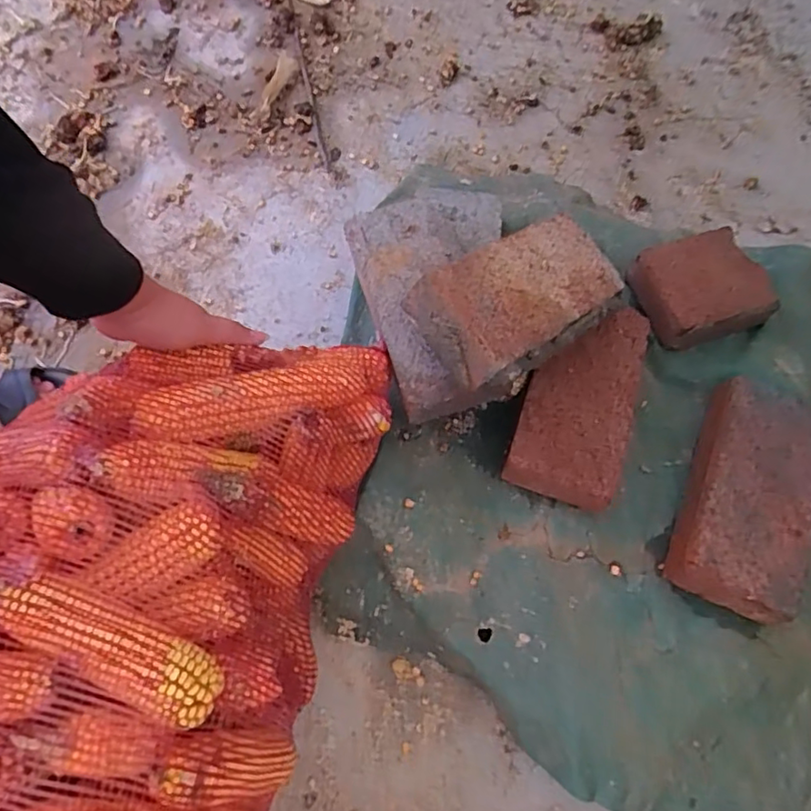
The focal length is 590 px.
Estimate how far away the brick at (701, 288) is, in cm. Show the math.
Edge pixels: (639, 307), (764, 269)
Real size ≈ 15.1 cm
Apparent size = √((764 − 639)² + (307 − 269)²) = 131 px
Distance = focal length × real size ÷ apparent size = 590 × 15.1 ÷ 131 = 68.0 cm
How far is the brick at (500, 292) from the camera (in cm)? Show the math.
Edge pixels: (434, 352), (595, 243)
Real size ≈ 19.5 cm
Apparent size = √((595 − 434)² + (352 − 243)²) = 194 px
Distance = focal length × real size ÷ apparent size = 590 × 19.5 ÷ 194 = 59.3 cm
